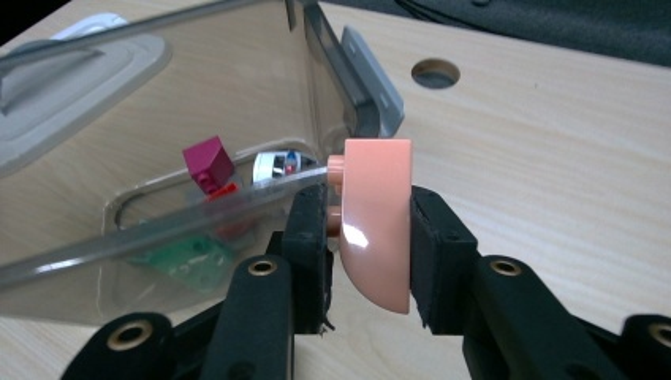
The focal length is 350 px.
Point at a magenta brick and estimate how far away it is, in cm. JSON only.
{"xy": [208, 160], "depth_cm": 27.6}
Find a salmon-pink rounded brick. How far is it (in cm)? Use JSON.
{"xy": [375, 220], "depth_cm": 10.3}
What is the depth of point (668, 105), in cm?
31.1
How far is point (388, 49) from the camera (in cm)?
38.6
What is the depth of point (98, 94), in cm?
24.3
